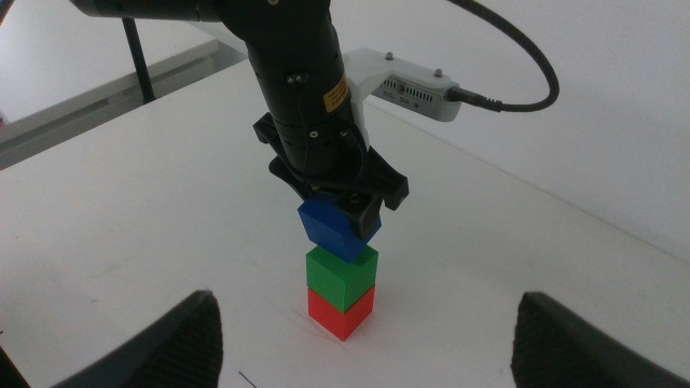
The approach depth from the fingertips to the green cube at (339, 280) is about 0.29 m.
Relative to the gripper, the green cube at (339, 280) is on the left.
